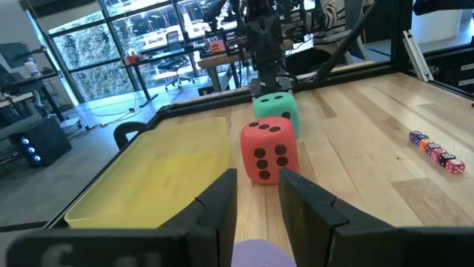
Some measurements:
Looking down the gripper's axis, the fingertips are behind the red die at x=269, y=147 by 212mm.
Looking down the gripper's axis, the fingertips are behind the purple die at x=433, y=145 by 215mm.
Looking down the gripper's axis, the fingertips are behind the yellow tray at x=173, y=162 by 356mm.
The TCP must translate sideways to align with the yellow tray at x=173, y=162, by 147mm to the left.
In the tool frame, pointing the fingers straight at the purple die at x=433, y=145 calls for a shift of 265mm to the right and 72mm down.
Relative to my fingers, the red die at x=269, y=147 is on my right.
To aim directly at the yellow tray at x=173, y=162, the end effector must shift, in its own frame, down.
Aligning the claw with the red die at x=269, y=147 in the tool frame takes 32mm to the right and 74mm down.
